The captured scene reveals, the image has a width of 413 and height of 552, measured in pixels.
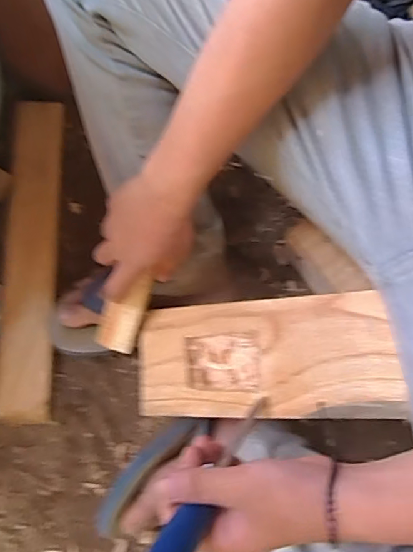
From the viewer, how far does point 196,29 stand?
35.8 centimetres

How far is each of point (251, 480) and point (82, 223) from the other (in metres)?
0.435

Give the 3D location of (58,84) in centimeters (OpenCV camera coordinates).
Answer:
(-20.7, -26.7, 62.4)

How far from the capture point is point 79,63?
422mm

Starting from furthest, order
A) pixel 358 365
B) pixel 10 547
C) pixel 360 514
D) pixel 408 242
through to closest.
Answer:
pixel 10 547, pixel 358 365, pixel 408 242, pixel 360 514

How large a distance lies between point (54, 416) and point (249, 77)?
48.2cm

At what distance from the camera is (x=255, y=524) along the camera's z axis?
31.4 cm

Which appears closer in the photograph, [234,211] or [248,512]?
[248,512]

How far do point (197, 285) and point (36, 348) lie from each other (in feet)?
0.747

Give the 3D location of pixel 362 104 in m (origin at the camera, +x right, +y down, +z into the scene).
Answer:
(0.121, -0.134, 0.367)

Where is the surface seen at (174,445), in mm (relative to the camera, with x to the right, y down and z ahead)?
(-38, 191, 545)

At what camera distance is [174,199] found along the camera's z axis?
1.276 ft

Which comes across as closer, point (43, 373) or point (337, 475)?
point (337, 475)

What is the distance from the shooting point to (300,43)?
0.304 meters

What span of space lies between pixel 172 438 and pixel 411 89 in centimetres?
42.1

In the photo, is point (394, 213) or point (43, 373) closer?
point (394, 213)

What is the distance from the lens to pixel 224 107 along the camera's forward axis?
1.101ft

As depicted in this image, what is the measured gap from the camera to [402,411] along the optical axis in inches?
17.27

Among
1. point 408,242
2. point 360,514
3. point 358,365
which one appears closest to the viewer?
point 360,514

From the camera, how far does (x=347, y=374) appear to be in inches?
17.81

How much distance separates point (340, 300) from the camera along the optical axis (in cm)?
46.6

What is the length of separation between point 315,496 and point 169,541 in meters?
0.095

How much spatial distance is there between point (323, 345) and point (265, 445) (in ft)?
0.470
